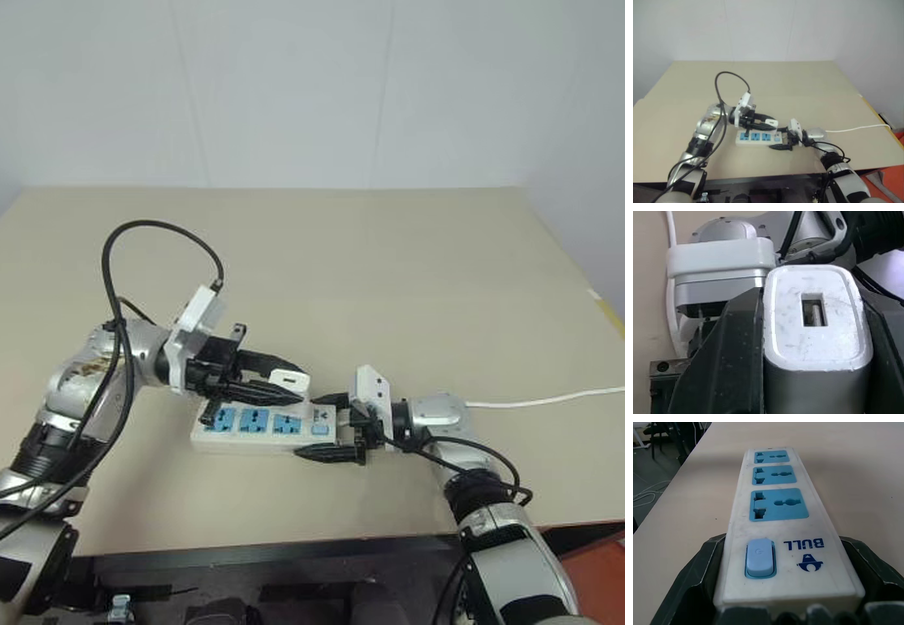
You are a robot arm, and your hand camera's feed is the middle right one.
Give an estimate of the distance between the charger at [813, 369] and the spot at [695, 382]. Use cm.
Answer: 2.1 centimeters
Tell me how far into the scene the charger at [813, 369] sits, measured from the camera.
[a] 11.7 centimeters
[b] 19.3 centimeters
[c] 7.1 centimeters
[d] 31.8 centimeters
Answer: c
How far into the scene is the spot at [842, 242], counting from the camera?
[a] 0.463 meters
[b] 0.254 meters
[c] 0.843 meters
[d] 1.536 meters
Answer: b
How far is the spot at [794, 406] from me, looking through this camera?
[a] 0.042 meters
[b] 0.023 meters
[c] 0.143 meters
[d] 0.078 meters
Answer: d
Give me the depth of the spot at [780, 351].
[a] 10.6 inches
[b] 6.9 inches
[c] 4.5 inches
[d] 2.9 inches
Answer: d
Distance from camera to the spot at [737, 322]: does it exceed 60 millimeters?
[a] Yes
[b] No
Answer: a
